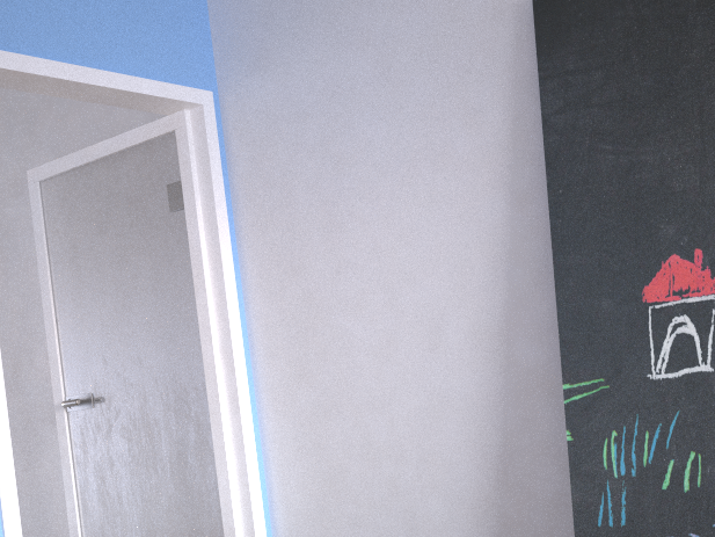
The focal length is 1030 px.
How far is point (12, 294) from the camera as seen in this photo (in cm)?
465

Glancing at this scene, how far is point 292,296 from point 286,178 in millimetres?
405

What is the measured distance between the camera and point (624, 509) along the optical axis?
2.59 meters

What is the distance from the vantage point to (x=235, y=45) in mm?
3740

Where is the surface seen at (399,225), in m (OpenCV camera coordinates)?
(0.13, -0.13, 3.27)

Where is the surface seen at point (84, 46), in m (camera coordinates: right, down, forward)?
(-0.88, -0.71, 3.35)

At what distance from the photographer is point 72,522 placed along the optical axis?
13.3 feet

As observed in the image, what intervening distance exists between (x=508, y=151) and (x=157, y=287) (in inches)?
57.8

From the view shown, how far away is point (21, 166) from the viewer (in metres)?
4.60

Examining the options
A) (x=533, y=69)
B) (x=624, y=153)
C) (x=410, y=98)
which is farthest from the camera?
(x=410, y=98)

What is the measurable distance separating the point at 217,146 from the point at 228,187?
0.15m

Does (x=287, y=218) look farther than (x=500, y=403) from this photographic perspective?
Yes

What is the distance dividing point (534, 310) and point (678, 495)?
0.69 m

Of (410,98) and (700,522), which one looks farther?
(410,98)

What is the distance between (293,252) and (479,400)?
88 centimetres

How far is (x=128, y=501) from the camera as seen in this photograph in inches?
153

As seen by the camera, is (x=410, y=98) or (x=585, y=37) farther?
(x=410, y=98)

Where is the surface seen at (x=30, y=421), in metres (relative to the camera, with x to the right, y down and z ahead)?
(-1.49, 0.69, 4.56)

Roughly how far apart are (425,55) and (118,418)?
5.92 ft

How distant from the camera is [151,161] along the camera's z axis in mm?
3843

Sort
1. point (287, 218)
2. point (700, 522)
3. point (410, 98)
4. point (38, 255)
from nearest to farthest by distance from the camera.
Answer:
point (700, 522) → point (410, 98) → point (287, 218) → point (38, 255)

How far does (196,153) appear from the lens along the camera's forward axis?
3730mm

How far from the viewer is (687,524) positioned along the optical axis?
2.49m
